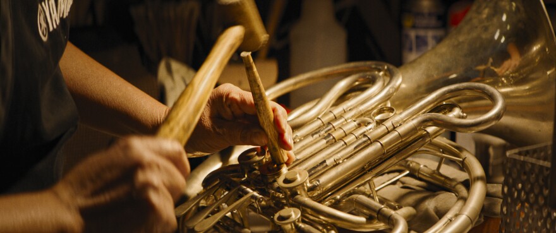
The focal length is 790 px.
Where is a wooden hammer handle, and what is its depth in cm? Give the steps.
Pixel: (201, 88)
Endpoints: (169, 137), (239, 26)
Apparent size = √((239 - 169)² + (137 - 26)²) = 131 px
True size ≈ 12.8 cm
Distance = focal length × true size / apparent size = 790 × 12.8 / 131 = 77.2 cm
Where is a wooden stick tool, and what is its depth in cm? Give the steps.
Pixel: (264, 110)
Endpoints: (245, 52), (280, 165)
Apparent size = √((280 - 245)² + (165 - 52)²) = 118 px
True size ≈ 13.2 cm
Distance = focal length × true size / apparent size = 790 × 13.2 / 118 = 88.4 cm
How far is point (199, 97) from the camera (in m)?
0.767
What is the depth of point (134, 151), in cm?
68.2
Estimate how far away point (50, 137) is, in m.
0.869
